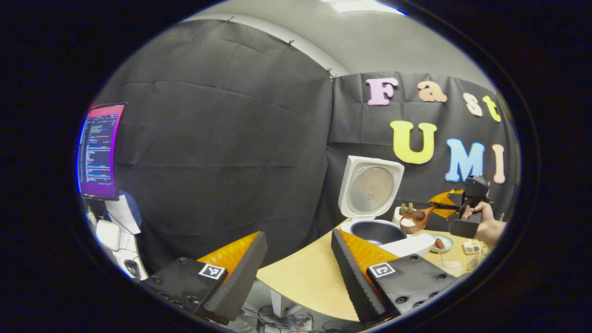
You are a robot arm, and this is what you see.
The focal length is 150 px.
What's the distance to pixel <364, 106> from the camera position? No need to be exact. Somewhere near 107 centimetres.
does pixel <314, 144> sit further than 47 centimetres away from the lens yes
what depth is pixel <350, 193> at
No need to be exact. The camera is 52 centimetres from pixel <350, 193>.
